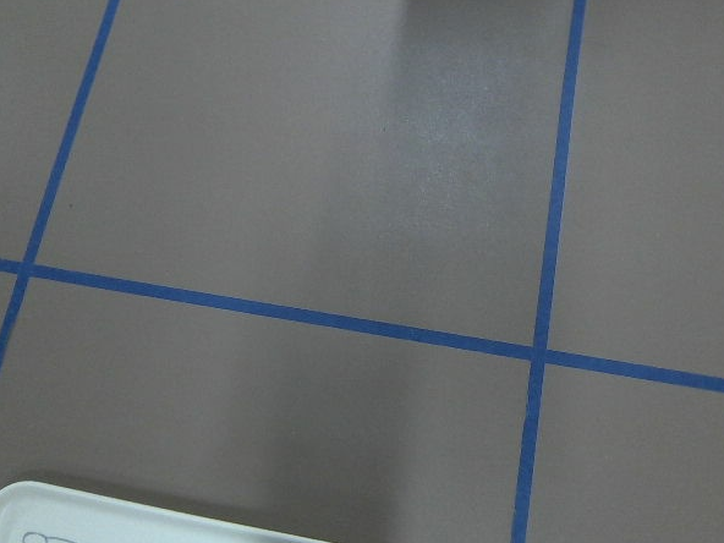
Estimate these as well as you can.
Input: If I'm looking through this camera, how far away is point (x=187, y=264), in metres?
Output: 0.447m
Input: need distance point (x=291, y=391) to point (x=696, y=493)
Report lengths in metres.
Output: 0.293m
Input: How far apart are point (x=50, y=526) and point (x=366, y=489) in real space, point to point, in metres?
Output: 0.227m
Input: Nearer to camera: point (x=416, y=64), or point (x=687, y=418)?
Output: point (x=687, y=418)
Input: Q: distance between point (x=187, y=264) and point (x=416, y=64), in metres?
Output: 0.251m
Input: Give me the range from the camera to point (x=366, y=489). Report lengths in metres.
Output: 0.402m
